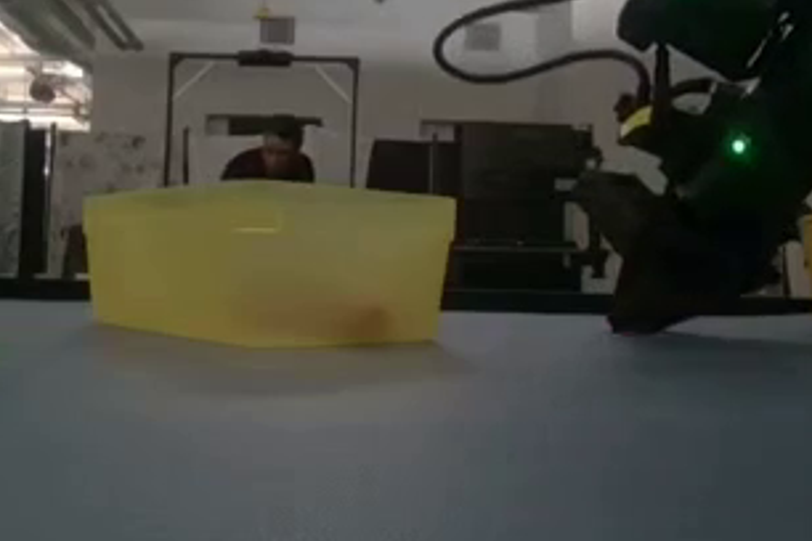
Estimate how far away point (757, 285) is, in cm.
48.7
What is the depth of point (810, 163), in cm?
43.0
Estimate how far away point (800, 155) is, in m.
0.428
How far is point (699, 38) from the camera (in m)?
0.437
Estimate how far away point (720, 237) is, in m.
0.463
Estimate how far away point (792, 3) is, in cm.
42.1
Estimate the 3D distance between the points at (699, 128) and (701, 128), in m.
0.001
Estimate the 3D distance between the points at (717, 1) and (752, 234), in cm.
12.2
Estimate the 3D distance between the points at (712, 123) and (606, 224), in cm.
9.1
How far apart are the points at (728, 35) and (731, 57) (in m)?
0.026
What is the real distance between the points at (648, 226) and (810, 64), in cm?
10.9
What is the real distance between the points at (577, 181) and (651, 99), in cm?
7.5
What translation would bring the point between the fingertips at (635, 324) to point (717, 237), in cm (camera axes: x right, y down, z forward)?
2.1, -5.8, -6.5
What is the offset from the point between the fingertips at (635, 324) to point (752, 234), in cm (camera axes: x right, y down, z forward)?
3.4, -6.0, -7.8
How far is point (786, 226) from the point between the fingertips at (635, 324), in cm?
10.8
